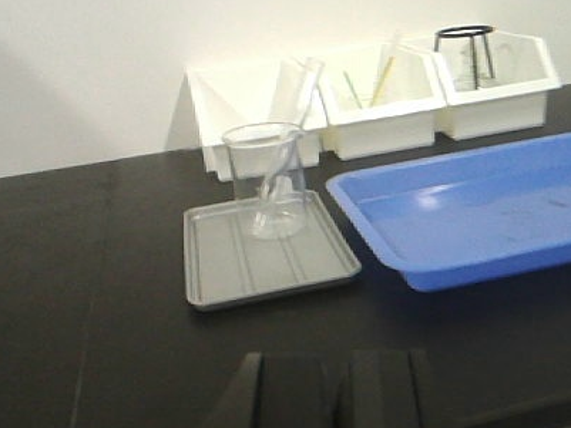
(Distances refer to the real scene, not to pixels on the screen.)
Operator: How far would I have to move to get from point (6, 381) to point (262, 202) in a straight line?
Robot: 26.8 centimeters
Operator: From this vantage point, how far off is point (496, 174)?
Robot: 75.7 centimeters
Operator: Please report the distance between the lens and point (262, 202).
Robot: 66.4 centimeters
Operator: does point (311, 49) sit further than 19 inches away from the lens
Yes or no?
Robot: yes
